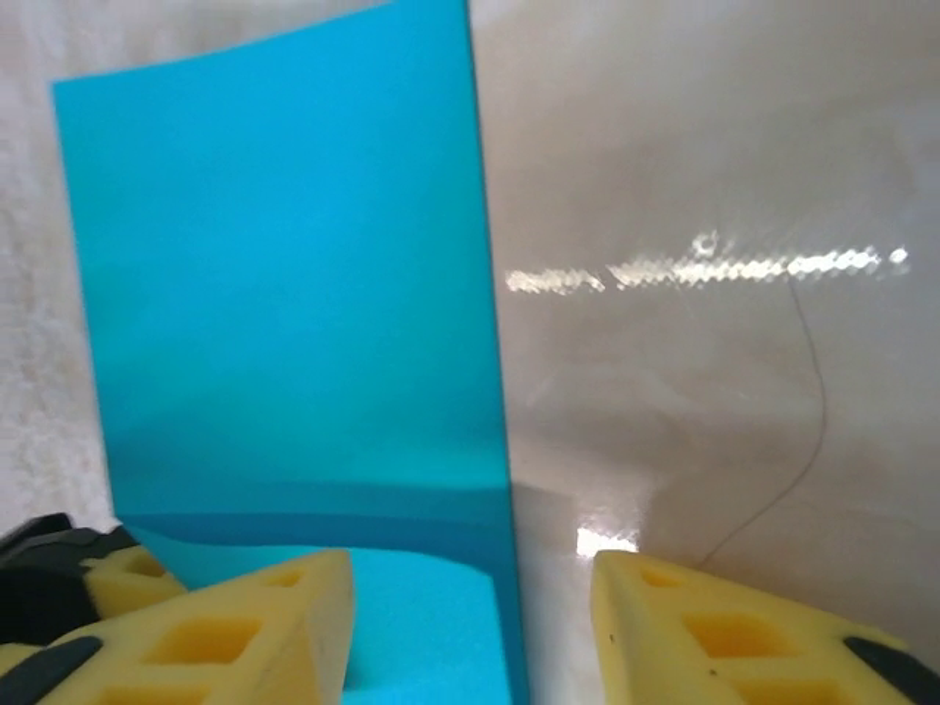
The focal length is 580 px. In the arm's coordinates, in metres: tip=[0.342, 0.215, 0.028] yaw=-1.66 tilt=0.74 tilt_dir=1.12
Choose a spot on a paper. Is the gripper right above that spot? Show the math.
Paper: pixel (294, 265)
Where the gripper would land: (538, 532)
Offset right in the picture: about -0.059 m
Offset up in the picture: about 0.048 m
Picture right, in the arm's axes = (cos(yaw), sin(yaw)) = (cos(-1.66), sin(-1.66)) = (-0.089, -0.996)
Picture up, in the arm's axes = (-sin(yaw), cos(yaw)) = (0.996, -0.089)
Move = offset right * picture right + offset up * picture up = -0.059 * (-0.089, -0.996) + 0.048 * (0.996, -0.089) = (0.053, 0.054) m
Goal = tip + move = (0.342, 0.215) + (0.053, 0.054) = (0.395, 0.269) m
Length of the move = sqrt(0.053^2 + 0.054^2) = 0.076 m
Lined up (within 0.02 m)? 0.076 >= 0.02, so no
